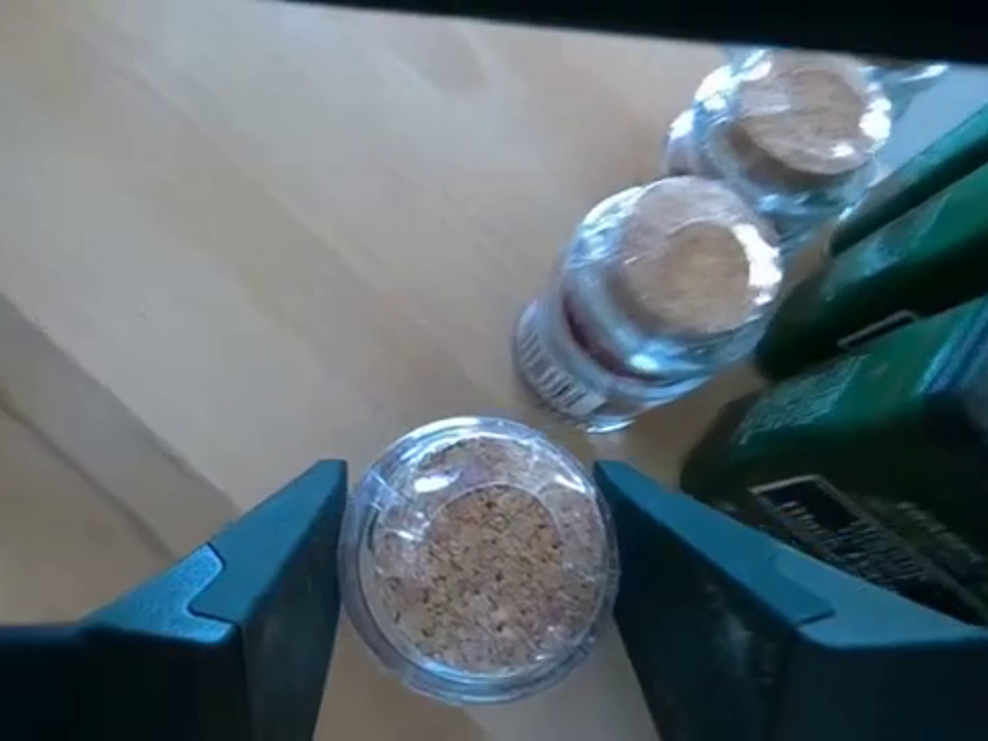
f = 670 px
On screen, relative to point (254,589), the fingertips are higher.
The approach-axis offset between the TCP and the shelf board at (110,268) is 7.4 centimetres.
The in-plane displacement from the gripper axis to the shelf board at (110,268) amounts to 8.7 centimetres to the left and 2.1 centimetres up.
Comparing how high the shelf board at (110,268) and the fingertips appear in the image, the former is higher.
